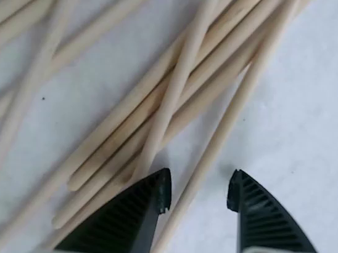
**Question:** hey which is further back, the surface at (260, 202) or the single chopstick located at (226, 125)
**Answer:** the single chopstick located at (226, 125)

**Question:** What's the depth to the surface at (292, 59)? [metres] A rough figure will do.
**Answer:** 0.13 metres

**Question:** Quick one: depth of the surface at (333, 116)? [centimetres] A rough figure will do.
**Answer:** 14 centimetres

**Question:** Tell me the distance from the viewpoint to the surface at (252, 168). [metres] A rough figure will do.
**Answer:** 0.15 metres

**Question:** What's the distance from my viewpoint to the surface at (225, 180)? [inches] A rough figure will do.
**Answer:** 6 inches

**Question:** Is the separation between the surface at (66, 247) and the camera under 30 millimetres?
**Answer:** no

